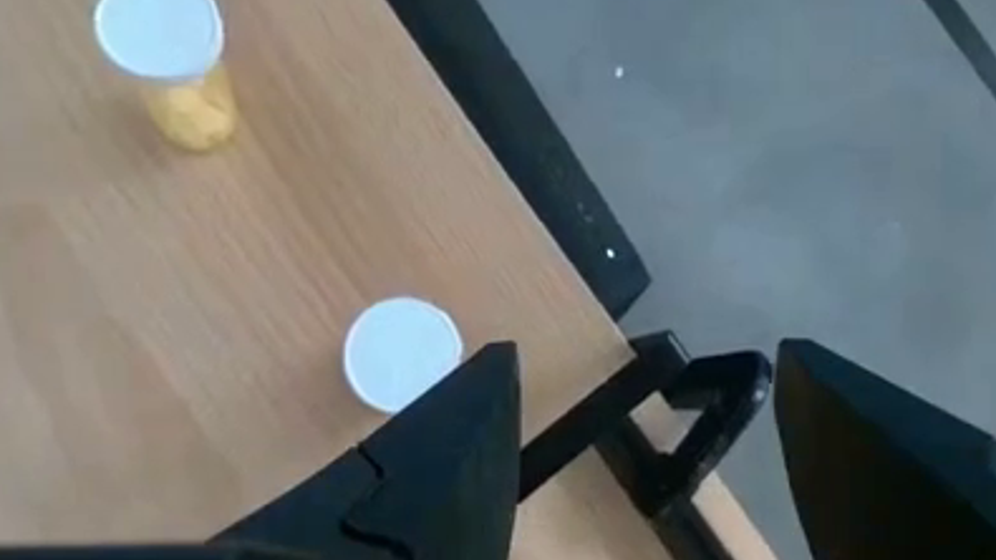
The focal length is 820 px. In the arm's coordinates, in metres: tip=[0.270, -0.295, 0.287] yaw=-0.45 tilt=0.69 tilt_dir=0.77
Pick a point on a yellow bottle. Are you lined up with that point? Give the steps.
Yellow bottle: at (160, 31)
Spot straight below the gripper: (478, 425)
Gap right in the image ≈ -0.087 m
Gap up in the image ≈ 0.082 m
Image right, in the arm's axes = (cos(yaw), sin(yaw)) = (cos(-0.45), sin(-0.45)) = (0.900, -0.435)
Image up, in the arm's axes = (-sin(yaw), cos(yaw)) = (0.435, 0.900)
Move = gap right × image right + gap up × image up = -0.087 × (0.900, -0.435) + 0.082 × (0.435, 0.900) = (-0.043, 0.112) m
Goal = tip + move = (0.270, -0.295) + (-0.043, 0.112) = (0.227, -0.183) m
Distance to move = √((-0.043)² + 0.112²) = 0.120 m
Lined up (within 0.02 m)? 0.120 ≥ 0.02, so no
